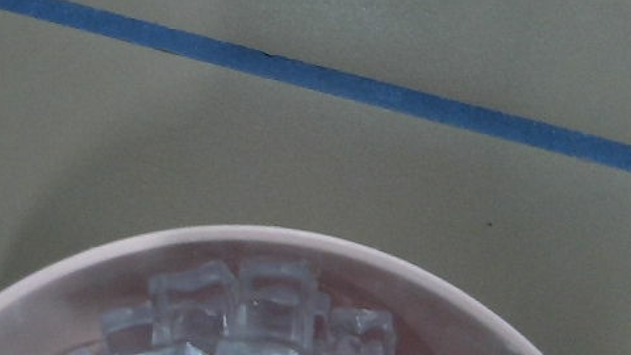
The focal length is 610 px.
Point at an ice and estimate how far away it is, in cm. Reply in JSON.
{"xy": [193, 300], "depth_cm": 18.0}
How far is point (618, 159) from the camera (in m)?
0.238
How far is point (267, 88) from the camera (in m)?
0.243
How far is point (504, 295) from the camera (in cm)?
23.4
